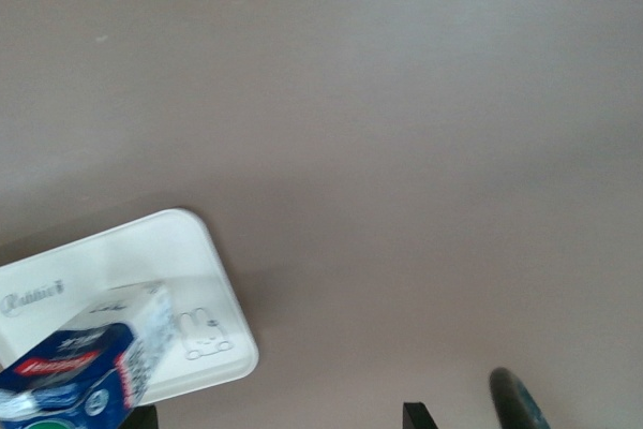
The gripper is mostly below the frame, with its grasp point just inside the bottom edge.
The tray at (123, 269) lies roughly 359 mm from the fingertips.
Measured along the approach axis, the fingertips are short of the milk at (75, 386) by 122 mm.
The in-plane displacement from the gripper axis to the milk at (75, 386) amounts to 151 mm left and 44 mm down.
